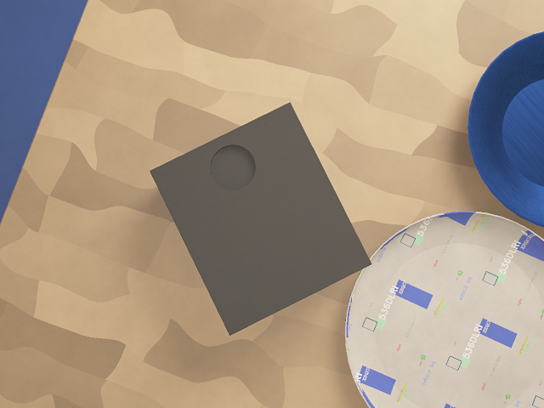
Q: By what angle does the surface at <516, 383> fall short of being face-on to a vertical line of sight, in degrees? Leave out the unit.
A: 0
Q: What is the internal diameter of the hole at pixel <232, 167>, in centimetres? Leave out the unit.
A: 4
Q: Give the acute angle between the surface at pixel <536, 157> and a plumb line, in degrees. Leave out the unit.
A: 90
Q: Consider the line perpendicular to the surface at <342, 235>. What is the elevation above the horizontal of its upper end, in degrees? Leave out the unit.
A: 90
